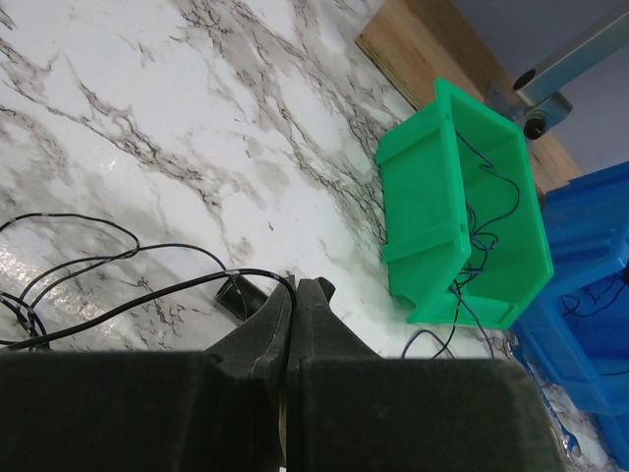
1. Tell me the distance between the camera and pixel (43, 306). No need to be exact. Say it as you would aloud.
One hundred seventy-nine millimetres
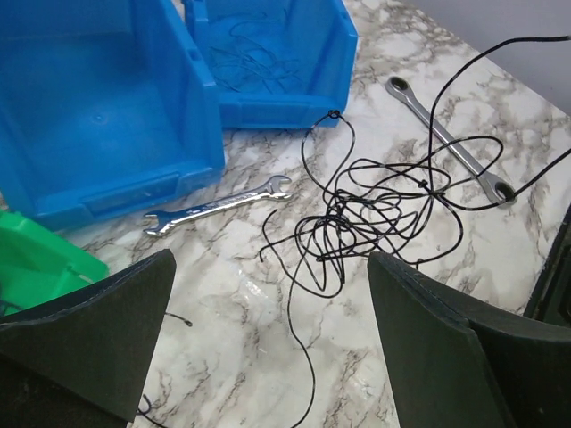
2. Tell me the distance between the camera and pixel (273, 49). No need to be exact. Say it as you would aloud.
Four hundred sixty-two millimetres
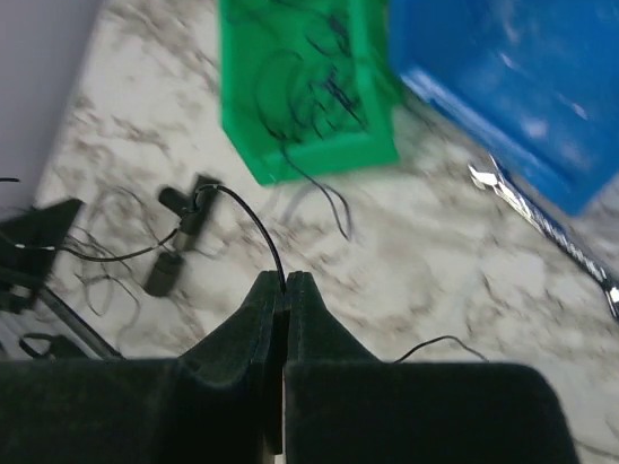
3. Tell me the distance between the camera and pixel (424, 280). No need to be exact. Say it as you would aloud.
Three hundred thirty-four millimetres
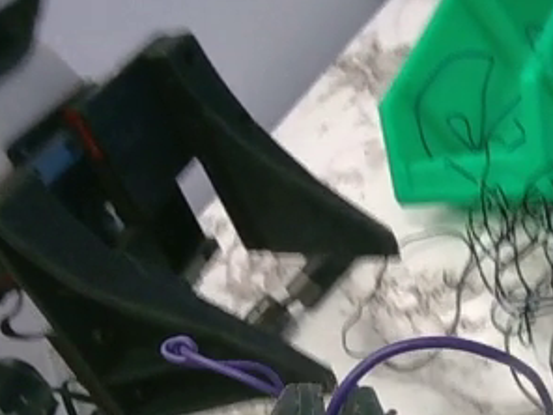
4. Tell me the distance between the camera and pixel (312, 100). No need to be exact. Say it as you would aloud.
Seven hundred fifty-eight millimetres
